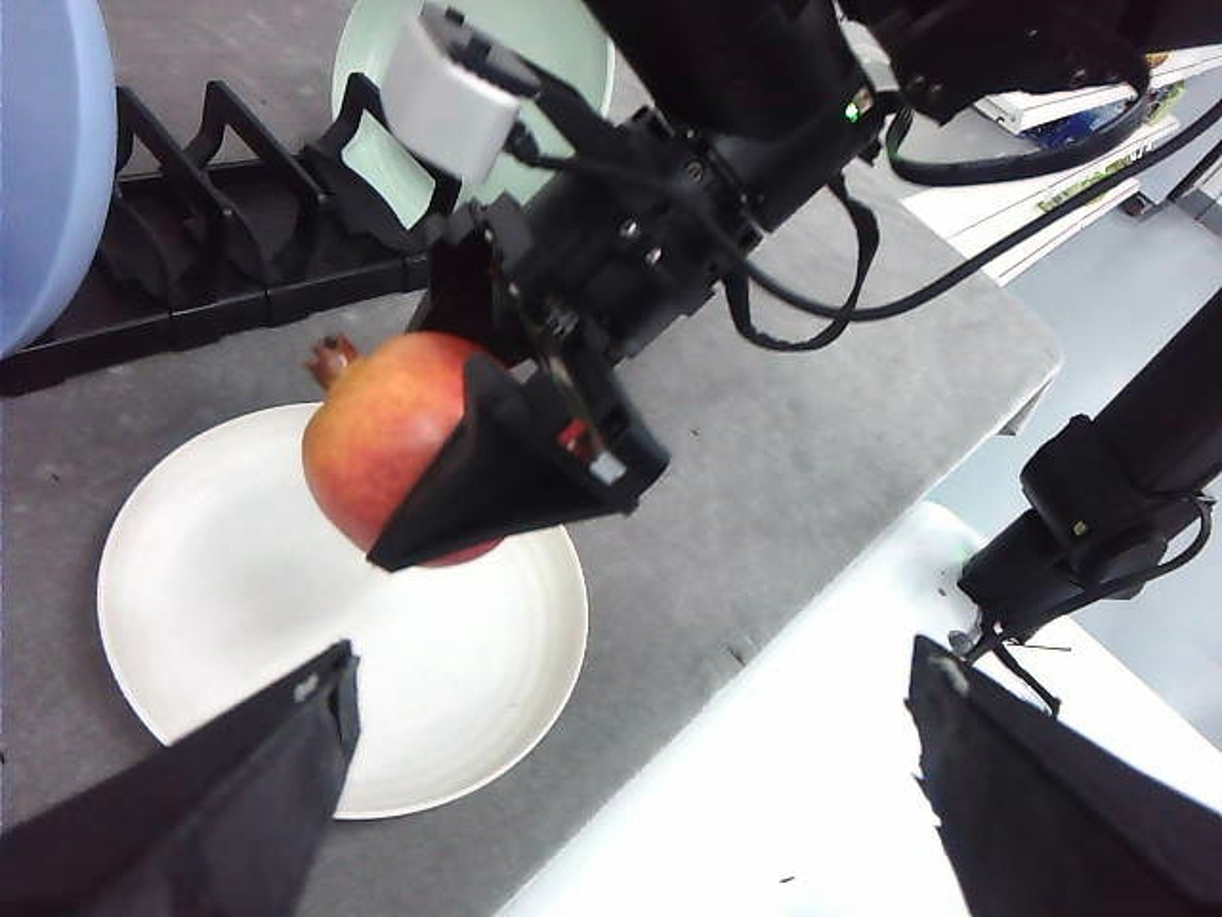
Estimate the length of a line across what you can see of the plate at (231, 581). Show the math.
True size ≈ 19.6 cm
Edge pixels: (121, 514), (547, 729)
Size in the image = √((547 - 121)² + (729 - 514)²) = 477 px
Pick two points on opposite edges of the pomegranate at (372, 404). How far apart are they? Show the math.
True size ≈ 6.1 cm
Edge pixels: (311, 492), (423, 333)
Size in the image = √((423 - 311)² + (492 - 333)²) = 194 px
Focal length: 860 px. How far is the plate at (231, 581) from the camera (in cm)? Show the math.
Depth = focal length × true size / size in the image = 860 × 19.6 / 477 = 35.3 cm
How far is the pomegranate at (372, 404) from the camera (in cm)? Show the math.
Depth = focal length × true size / size in the image = 860 × 6.1 / 194 = 27.0 cm
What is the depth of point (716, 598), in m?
0.486
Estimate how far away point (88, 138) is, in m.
0.300
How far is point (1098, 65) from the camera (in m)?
0.230
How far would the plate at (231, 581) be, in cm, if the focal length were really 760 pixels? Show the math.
Depth = focal length × true size / size in the image = 760 × 19.6 / 477 = 31.2 cm
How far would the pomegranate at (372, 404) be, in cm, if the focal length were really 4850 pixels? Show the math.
Depth = focal length × true size / size in the image = 4850 × 6.1 / 194 = 152.5 cm
